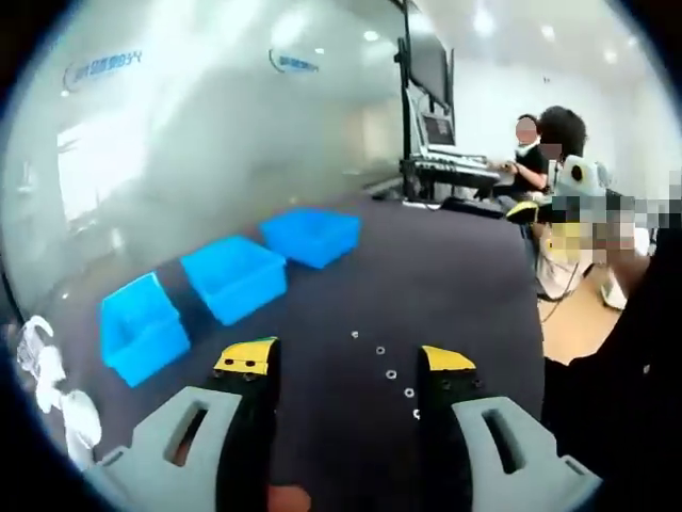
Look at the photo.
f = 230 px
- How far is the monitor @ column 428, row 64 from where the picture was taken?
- Estimated at 59.0 cm.
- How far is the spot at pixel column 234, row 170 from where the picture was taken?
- Estimated at 54.6 cm.
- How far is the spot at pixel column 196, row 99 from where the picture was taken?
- Estimated at 37.8 cm.
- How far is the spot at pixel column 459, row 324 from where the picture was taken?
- Estimated at 23.9 cm.
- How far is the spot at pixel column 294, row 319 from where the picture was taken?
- Estimated at 27.0 cm.
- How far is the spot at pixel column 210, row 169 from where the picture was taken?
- Estimated at 48.3 cm.
